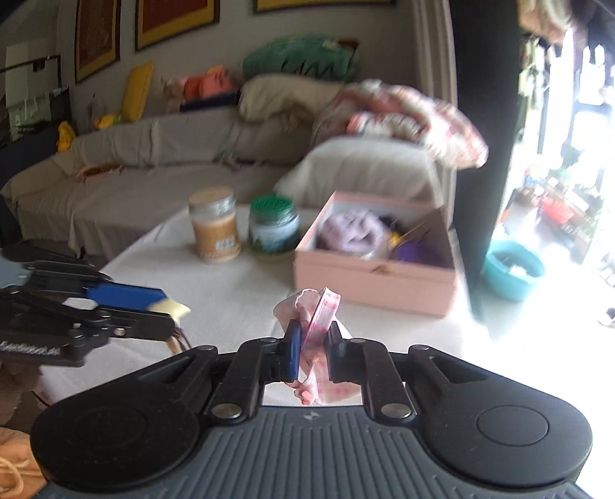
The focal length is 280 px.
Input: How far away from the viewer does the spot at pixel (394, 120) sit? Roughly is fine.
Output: about 601 mm
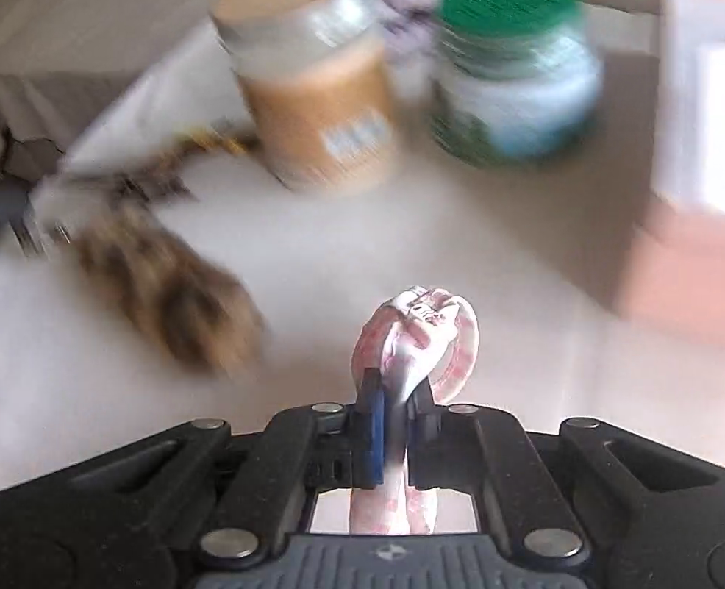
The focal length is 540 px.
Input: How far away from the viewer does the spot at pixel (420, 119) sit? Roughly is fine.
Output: about 287 mm
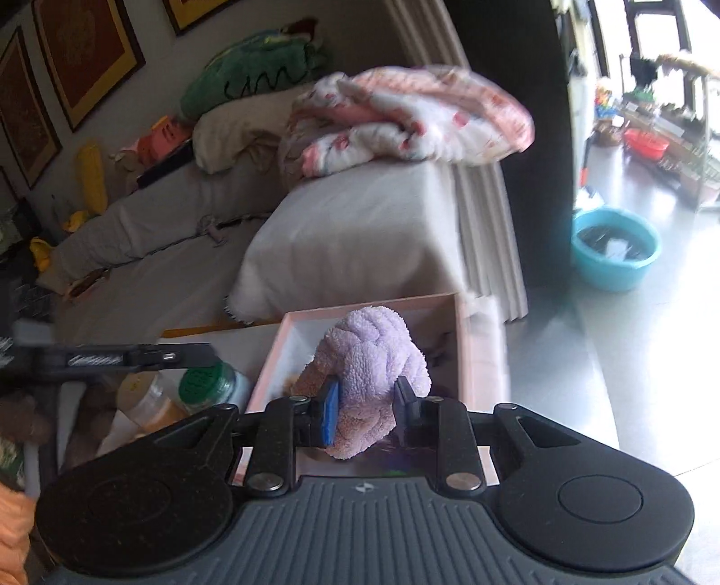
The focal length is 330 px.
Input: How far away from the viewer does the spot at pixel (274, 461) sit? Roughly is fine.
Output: about 63 mm
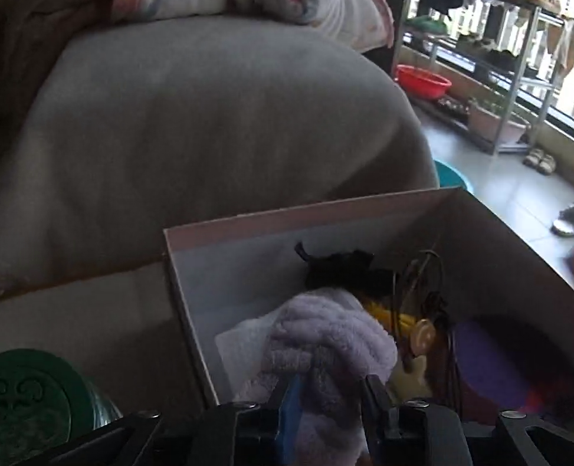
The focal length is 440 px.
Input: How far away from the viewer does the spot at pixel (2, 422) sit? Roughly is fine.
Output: about 111 mm
